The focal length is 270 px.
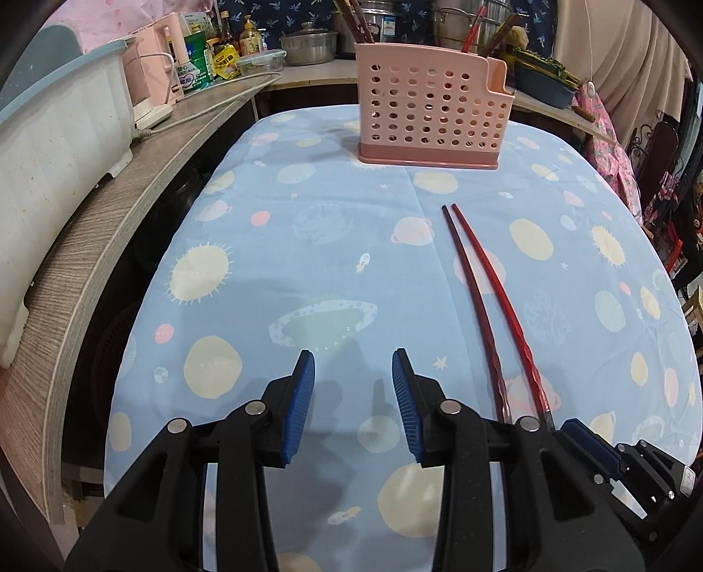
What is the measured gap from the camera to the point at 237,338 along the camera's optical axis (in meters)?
0.178

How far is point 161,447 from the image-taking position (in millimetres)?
52

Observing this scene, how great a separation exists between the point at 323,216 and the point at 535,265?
203 millimetres

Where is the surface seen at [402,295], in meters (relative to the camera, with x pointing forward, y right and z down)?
(0.194, 0.036, 0.007)

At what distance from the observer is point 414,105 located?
0.239 meters

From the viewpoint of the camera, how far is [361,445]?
0.137 metres

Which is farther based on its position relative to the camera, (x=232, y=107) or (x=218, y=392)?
(x=232, y=107)

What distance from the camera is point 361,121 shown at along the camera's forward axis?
26.3 centimetres

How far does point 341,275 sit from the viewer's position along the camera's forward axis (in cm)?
20.6

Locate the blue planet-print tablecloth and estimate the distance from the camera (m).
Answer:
[308,247], 0.223 m

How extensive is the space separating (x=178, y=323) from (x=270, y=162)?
230mm

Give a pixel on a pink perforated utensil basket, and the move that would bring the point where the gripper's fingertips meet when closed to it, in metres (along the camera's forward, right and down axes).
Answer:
(429, 110), offset (0.109, 0.083, -0.223)

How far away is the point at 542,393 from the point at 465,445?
0.440 ft

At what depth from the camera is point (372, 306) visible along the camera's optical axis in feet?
0.623

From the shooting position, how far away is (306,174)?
0.288 meters

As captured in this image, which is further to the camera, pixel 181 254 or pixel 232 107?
pixel 232 107

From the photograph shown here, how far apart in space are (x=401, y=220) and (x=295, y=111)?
1.231 feet

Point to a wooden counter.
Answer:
[110, 220]

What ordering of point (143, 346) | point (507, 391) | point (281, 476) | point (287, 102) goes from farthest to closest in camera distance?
point (287, 102) → point (143, 346) → point (507, 391) → point (281, 476)

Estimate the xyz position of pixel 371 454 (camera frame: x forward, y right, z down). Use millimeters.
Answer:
(134, 11, 98)
